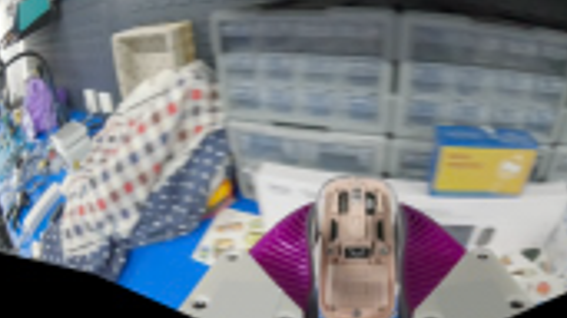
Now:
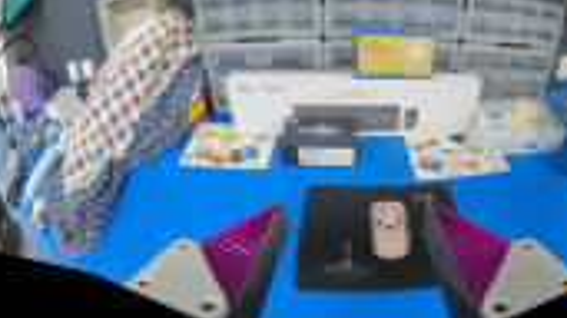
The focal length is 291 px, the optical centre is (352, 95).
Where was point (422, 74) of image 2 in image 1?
[511, 192]
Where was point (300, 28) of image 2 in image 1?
[359, 119]
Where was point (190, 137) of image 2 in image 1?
[210, 224]
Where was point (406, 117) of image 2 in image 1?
[479, 236]
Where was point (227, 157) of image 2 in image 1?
hidden
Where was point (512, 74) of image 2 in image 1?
out of view
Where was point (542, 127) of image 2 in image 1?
out of view
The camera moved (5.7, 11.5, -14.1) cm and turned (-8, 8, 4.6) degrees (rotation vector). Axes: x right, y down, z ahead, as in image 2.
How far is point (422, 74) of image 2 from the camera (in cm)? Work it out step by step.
In image 1: (511, 192)
Lens distortion: too large to triangulate
Depth by eye: about 56.1 cm
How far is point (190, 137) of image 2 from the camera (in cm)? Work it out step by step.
In image 1: (210, 224)
Lens distortion: too large to triangulate
Depth by eye: about 62.1 cm
